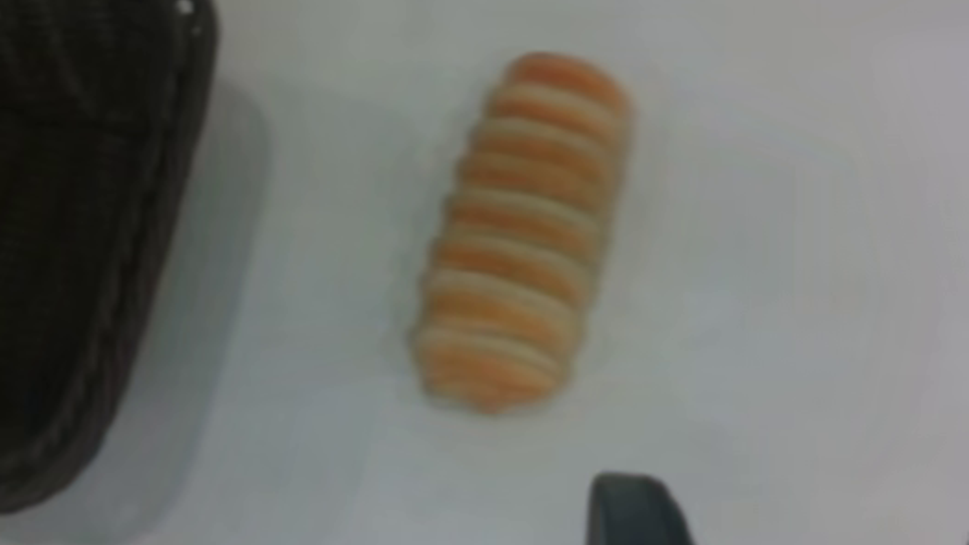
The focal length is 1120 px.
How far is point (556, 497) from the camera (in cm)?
41.6
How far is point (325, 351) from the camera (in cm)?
44.1
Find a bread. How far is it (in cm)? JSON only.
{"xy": [515, 261], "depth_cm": 40.9}
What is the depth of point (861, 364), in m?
0.428
